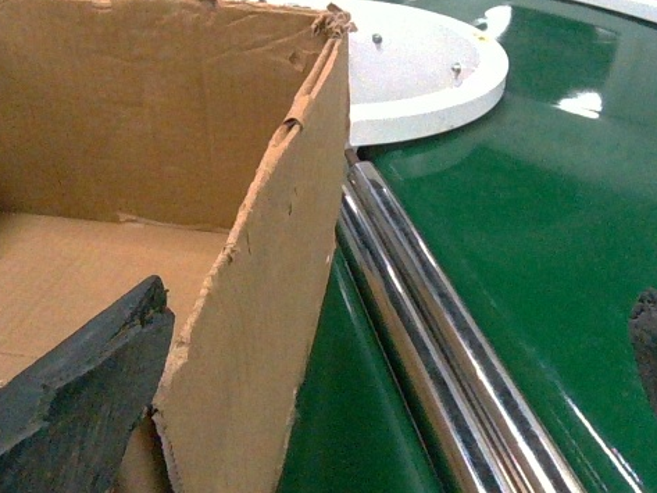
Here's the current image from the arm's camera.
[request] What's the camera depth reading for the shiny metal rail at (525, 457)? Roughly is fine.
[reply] Around 318mm.
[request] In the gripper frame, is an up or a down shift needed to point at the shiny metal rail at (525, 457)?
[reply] Go down.
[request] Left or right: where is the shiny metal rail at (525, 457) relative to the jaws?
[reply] Hmm, right.
